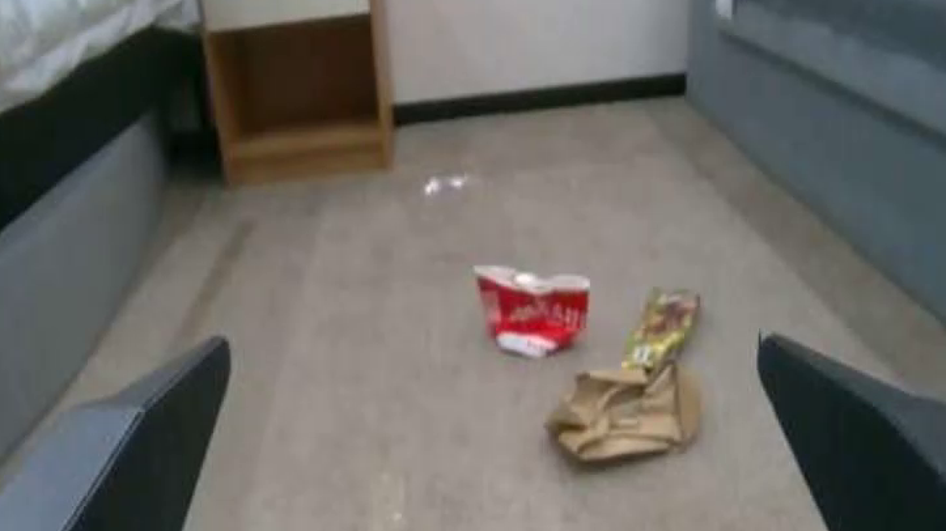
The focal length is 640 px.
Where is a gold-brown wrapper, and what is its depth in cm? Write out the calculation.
Location: (670, 314)
Edge pixels: (639, 321), (684, 342)
Span in the image = √((684 - 639)² + (342 - 321)²) = 50 px
Physical span ≈ 6.8 cm
Distance from the camera = focal length · physical span / span in the image = 640 · 6.8 / 50 = 87.0 cm
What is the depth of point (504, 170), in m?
1.468
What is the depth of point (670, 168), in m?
1.383
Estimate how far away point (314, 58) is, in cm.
173.2
